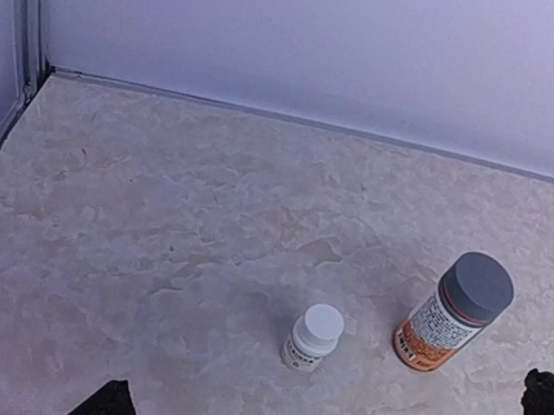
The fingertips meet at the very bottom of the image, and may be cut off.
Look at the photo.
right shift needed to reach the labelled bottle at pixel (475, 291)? Yes
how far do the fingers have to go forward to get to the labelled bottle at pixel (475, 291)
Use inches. 6.8
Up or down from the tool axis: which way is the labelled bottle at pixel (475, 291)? down
